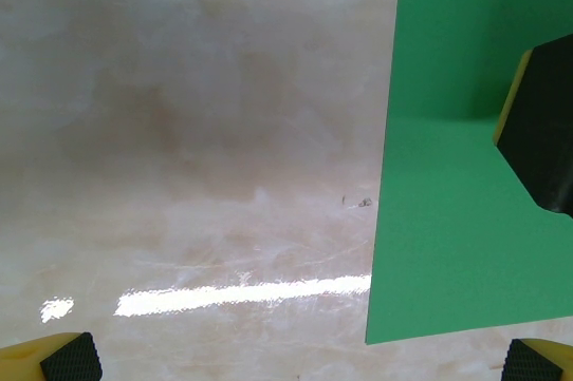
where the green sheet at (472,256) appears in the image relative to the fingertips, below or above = above
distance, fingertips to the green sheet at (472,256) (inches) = 5
